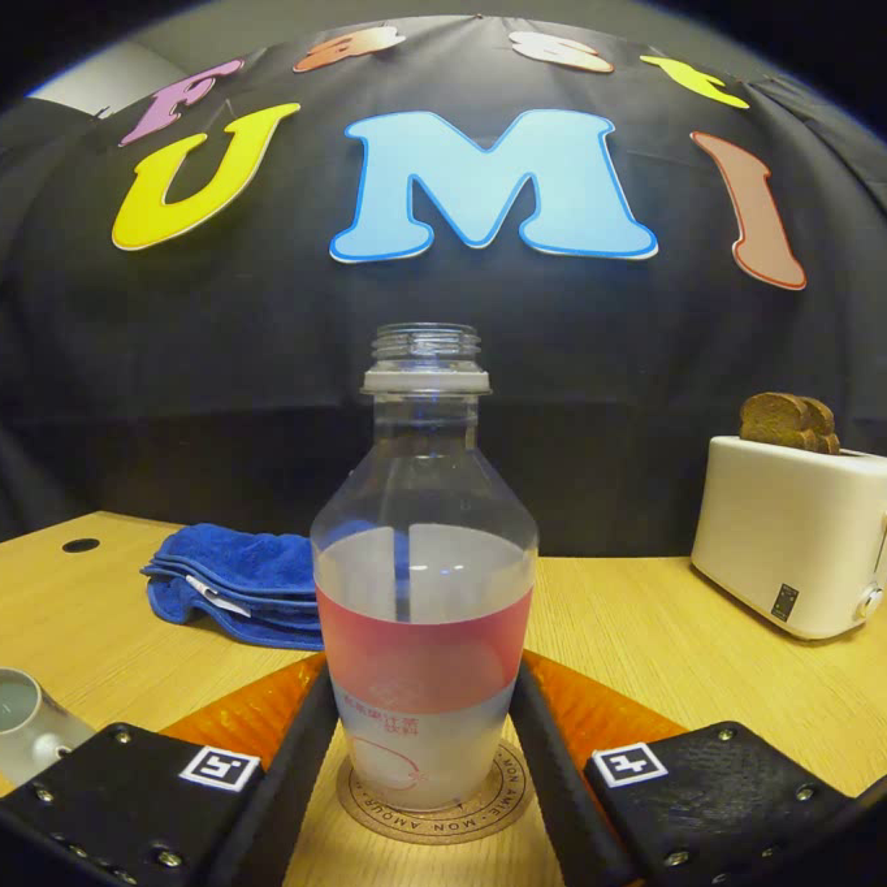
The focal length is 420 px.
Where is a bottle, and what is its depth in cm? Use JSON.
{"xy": [422, 535], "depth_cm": 8.3}
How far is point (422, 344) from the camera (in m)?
0.09
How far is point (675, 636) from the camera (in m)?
0.25
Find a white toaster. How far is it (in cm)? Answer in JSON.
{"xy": [779, 496], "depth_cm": 23.3}
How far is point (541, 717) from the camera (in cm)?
8.7
